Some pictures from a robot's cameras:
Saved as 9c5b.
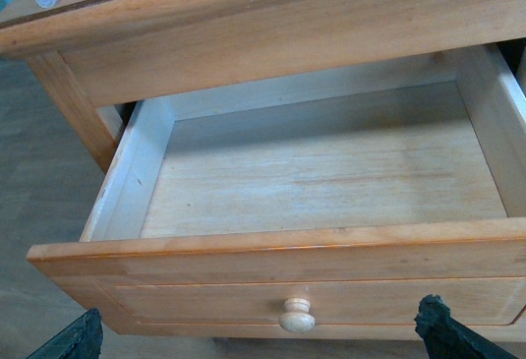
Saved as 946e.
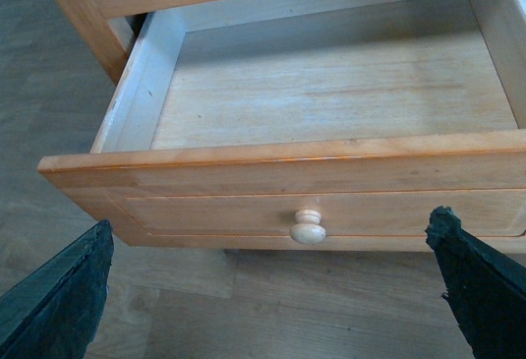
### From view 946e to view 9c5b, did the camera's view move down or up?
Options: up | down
up

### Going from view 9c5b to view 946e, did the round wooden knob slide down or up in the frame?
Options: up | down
up

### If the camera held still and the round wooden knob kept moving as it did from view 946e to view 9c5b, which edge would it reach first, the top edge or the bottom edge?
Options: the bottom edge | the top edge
the bottom edge

